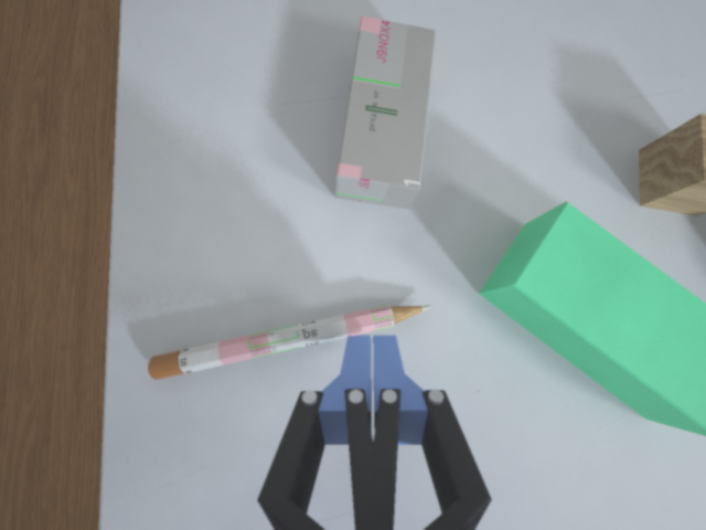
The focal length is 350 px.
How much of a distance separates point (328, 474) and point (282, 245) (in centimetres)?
10.8

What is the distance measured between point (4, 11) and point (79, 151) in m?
0.532

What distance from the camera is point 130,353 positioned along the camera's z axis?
16.1cm

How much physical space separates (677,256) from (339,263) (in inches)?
7.38

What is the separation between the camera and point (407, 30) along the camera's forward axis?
0.559ft

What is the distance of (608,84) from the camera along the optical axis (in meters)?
0.204

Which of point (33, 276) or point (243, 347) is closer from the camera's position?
point (243, 347)

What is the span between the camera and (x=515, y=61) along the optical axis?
203 millimetres

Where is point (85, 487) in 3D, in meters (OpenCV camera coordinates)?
(-0.661, 0.551, 0.887)

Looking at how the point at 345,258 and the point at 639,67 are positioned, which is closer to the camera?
the point at 345,258

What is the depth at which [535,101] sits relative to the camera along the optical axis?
7.81 inches

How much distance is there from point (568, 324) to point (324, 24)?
201mm

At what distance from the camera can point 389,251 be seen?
177mm

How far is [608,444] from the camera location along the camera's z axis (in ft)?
0.542

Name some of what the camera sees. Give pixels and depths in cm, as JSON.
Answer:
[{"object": "pencil", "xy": [278, 340], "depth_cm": 15.6}, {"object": "block", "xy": [705, 166], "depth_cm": 15.7}, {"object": "box", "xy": [623, 321], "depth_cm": 14.0}]

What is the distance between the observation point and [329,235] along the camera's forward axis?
0.579ft

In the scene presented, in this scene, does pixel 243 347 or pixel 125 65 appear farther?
pixel 125 65

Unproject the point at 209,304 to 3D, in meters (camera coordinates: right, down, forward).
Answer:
(-0.068, 0.019, 0.167)
